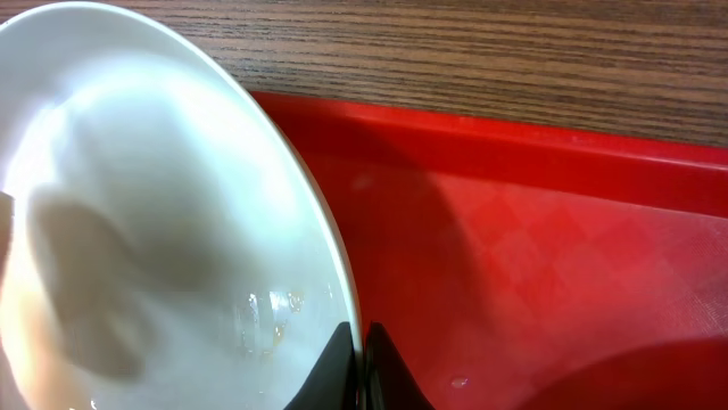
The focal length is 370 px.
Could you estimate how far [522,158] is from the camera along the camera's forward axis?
3.96 inches

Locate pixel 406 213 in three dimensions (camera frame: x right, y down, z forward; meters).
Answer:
(0.015, 0.003, 0.118)

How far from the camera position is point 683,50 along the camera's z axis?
0.100m

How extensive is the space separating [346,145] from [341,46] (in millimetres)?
35

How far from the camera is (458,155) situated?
0.349 ft

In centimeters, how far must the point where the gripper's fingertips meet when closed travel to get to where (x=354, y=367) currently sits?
1.9

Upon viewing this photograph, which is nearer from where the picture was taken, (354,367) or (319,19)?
(354,367)

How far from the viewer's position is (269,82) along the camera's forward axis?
0.427 ft

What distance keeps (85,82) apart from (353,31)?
89 millimetres

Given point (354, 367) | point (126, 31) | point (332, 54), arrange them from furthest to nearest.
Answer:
point (332, 54), point (126, 31), point (354, 367)

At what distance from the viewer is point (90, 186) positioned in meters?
0.128

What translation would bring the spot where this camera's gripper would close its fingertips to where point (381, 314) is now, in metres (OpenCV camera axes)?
(0.007, 0.002, 0.026)

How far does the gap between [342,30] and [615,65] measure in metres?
0.083

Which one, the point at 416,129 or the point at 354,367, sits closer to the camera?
the point at 354,367

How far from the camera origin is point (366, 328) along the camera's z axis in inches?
4.79

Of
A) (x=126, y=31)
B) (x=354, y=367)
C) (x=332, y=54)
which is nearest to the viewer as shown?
(x=354, y=367)

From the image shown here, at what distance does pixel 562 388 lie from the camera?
0.356 feet

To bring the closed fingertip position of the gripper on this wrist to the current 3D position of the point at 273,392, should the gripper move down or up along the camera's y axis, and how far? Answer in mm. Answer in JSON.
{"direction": "down", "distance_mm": 21}

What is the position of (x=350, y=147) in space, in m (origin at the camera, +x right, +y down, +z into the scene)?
(-0.003, -0.018, 0.118)

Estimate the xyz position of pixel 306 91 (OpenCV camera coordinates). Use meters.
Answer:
(-0.019, -0.038, 0.127)

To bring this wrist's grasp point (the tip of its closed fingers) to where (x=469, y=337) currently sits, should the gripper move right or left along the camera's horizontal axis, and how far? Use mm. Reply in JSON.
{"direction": "right", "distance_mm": 34}

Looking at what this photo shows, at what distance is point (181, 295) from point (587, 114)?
13.7cm

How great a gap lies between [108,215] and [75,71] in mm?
48

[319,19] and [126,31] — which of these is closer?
[126,31]

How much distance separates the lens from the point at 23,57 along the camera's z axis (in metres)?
0.114

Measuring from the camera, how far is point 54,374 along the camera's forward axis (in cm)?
13.4

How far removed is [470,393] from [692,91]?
4.22 inches
